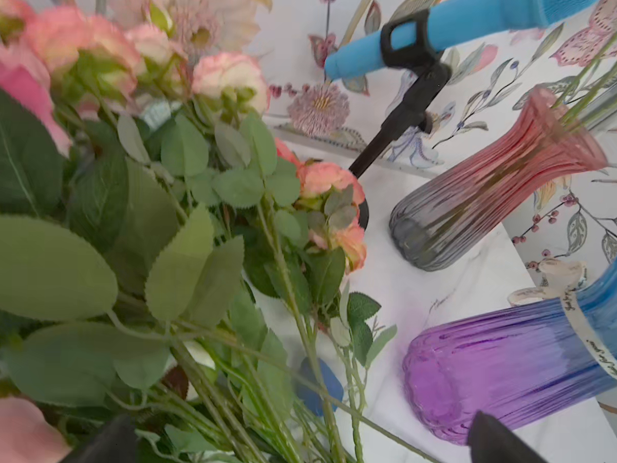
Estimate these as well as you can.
Input: Is the vase @ [453, 210] positioned less than 500 millimeters from the arm's fingertips?
[A] Yes [B] No
Output: [A]
